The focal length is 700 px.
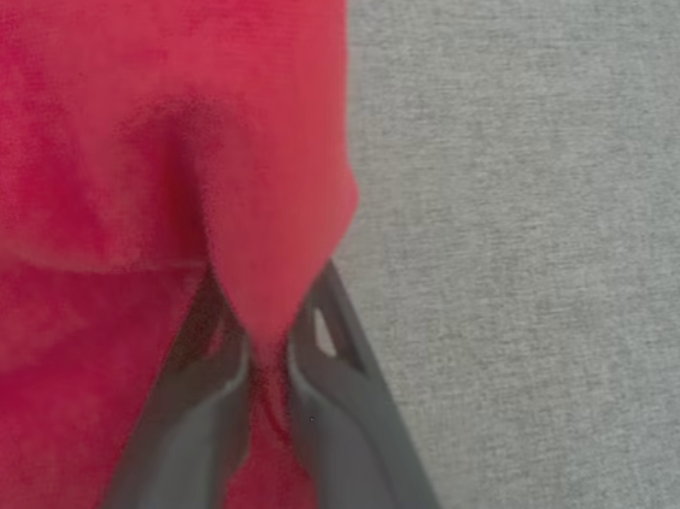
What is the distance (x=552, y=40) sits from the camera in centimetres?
19.6

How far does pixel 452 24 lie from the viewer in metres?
0.187

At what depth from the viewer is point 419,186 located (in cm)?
17.1

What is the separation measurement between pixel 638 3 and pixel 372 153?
0.103 meters

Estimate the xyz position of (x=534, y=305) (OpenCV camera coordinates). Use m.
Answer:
(0.047, 0.012, 0.173)

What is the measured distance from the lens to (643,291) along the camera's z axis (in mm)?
185

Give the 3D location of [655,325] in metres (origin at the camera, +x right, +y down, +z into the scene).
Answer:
(0.080, 0.018, 0.183)

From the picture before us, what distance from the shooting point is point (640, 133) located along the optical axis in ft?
0.648

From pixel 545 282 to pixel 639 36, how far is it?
0.085 meters

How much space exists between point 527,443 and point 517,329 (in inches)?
1.04

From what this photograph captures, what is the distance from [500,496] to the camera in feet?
0.524

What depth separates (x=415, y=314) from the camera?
163 mm

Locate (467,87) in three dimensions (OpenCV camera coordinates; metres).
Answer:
(0.033, -0.044, 0.183)

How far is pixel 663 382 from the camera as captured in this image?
0.180 meters

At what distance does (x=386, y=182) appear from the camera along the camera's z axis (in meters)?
0.169

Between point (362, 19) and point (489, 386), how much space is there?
0.097 meters
